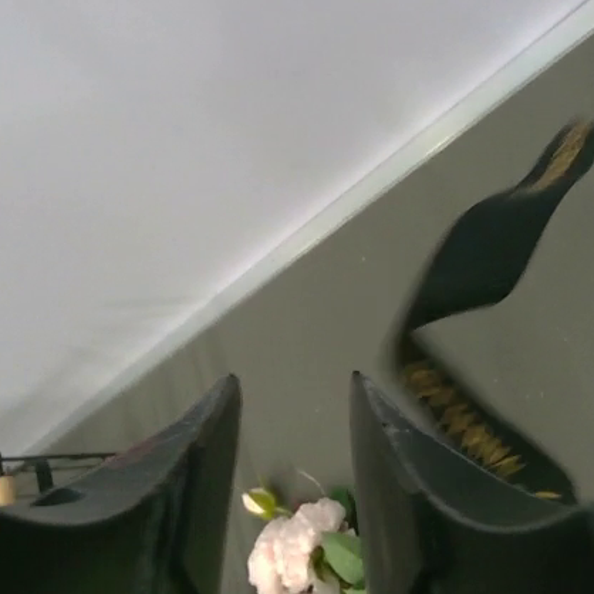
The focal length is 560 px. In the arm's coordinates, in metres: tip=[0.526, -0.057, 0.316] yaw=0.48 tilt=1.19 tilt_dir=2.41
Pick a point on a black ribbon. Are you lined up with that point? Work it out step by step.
Black ribbon: at (476, 267)
Spot straight below the gripper: (591, 404)
Offset right in the picture ≈ -0.073 m
Offset up in the picture ≈ 0.105 m
Picture right, in the arm's axes = (cos(yaw), sin(yaw)) = (cos(0.48), sin(0.48)) = (0.887, 0.462)
Picture up, in the arm's axes = (-sin(yaw), cos(yaw)) = (-0.462, 0.887)
Move = offset right · picture right + offset up · picture up = -0.073 · (0.887, 0.462) + 0.105 · (-0.462, 0.887) = (-0.113, 0.059) m
Target = tip + move = (0.526, -0.057) + (-0.113, 0.059) = (0.413, 0.002) m
Length of the move = √((-0.113)² + 0.059²) = 0.127 m
Lined up (within 0.02 m)? 0.127 ≥ 0.02, so no
